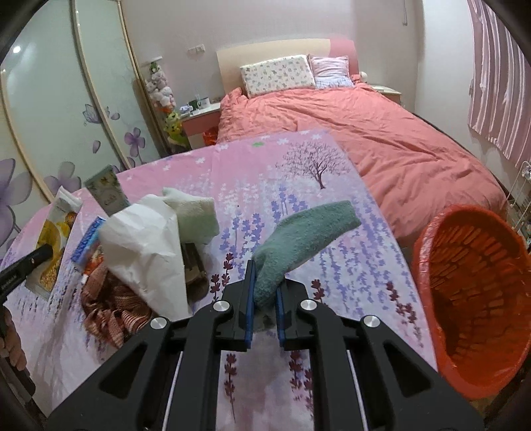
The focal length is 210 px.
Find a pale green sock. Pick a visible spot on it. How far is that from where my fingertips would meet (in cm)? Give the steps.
Where the fingertips would meet: at (266, 272), depth ≈ 12.9 cm
Pale green sock: at (192, 215), depth ≈ 17.7 cm
Forward = object depth - fingertip depth = 17.7 - 12.9 = 4.8 cm
Right of the fingertips ≈ -6.6 cm
Down from the fingertips ≈ -3.6 cm
Total distance = √(forward² + right² + down²) = √(4.8² + (-6.6)² + (-3.6)²) = 8.9 cm
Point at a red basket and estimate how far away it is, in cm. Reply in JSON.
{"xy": [428, 259], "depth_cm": 16.4}
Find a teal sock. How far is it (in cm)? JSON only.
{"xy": [299, 239], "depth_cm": 11.3}
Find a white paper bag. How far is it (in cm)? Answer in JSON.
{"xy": [149, 245], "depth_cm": 14.8}
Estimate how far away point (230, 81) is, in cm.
169.6
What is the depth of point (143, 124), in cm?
169.4
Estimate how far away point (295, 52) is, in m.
1.542
